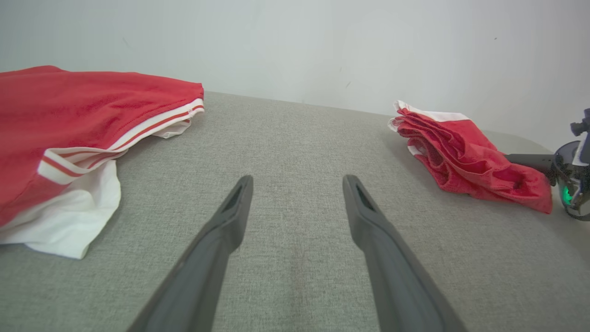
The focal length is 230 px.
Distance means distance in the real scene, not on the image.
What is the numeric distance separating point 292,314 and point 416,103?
27.53 inches

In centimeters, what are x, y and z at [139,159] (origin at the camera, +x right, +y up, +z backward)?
(-15.2, 1.6, -21.4)

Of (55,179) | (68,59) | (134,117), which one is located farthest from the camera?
(68,59)

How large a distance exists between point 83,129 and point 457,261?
0.34m

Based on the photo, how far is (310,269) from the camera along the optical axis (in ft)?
0.53

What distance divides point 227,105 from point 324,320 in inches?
12.25

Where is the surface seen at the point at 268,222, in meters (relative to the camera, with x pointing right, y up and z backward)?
(-0.022, -0.038, -0.182)

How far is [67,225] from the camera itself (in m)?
0.14

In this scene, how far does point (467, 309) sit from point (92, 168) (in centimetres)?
30.7

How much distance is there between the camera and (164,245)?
0.515ft

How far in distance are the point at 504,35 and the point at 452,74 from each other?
153 mm

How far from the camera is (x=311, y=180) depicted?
226 millimetres

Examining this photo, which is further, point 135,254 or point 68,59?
point 68,59

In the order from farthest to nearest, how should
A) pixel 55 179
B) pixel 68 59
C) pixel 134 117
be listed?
pixel 68 59 > pixel 134 117 > pixel 55 179

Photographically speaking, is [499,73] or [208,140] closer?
[208,140]

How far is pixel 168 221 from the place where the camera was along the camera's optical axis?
170mm

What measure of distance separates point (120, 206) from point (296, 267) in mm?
146

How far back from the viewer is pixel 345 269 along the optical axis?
0.540 feet

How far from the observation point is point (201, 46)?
0.54m

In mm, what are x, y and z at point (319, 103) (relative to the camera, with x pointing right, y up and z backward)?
(68, 208, -643)

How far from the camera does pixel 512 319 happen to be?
0.515 feet

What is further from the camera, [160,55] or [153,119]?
[160,55]

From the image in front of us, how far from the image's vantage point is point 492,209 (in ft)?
0.78
